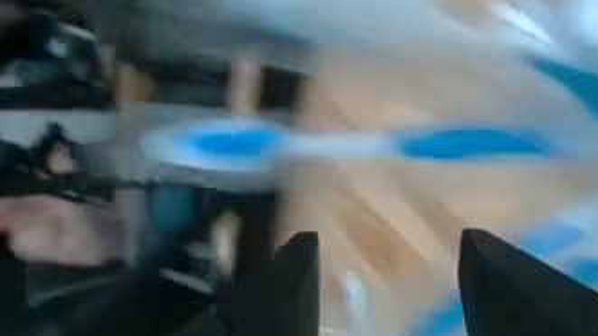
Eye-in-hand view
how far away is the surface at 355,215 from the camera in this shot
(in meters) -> 0.450 meters.
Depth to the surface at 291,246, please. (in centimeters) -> 9.8 centimeters.
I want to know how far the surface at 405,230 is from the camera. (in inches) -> 15.2 inches.
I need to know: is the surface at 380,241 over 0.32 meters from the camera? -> Yes.
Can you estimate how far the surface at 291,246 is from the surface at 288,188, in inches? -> 18.6 inches.
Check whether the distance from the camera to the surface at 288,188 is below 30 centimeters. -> No.
